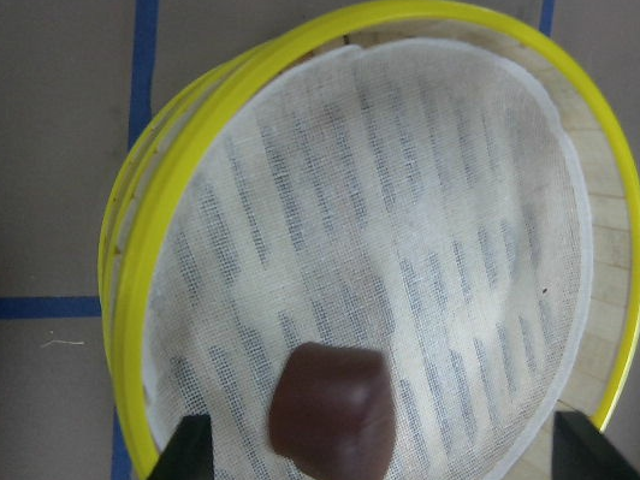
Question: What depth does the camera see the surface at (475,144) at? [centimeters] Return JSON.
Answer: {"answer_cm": 23.8}

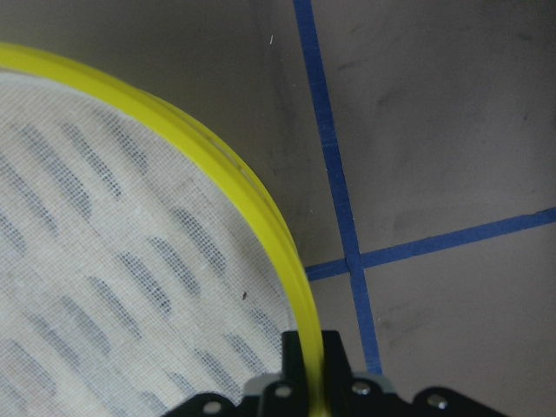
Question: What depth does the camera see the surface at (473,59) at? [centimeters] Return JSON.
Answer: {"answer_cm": 24.2}

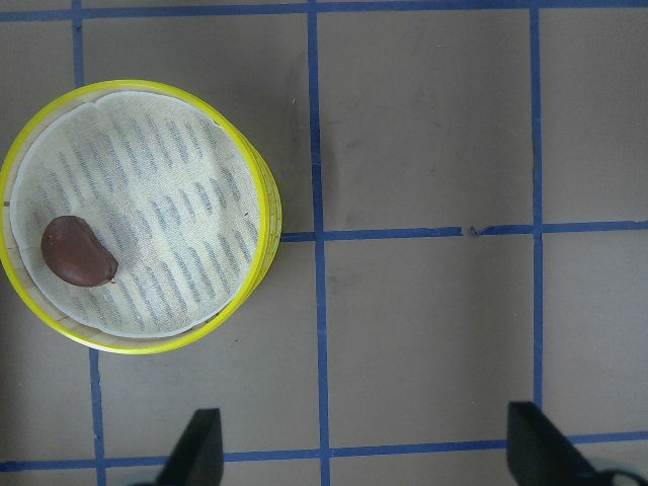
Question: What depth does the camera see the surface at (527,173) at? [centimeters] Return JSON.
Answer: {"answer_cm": 50.3}

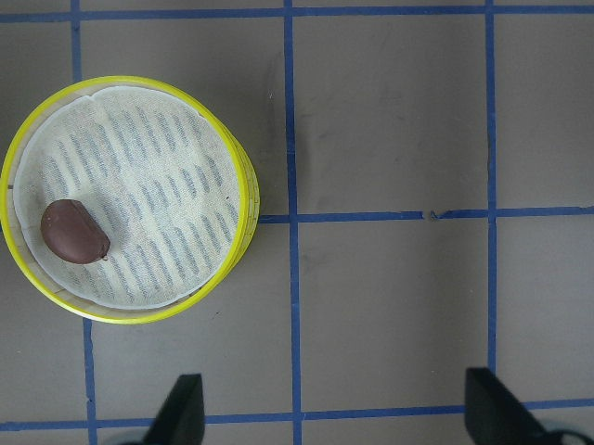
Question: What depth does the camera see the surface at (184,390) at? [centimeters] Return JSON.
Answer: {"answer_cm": 13.0}

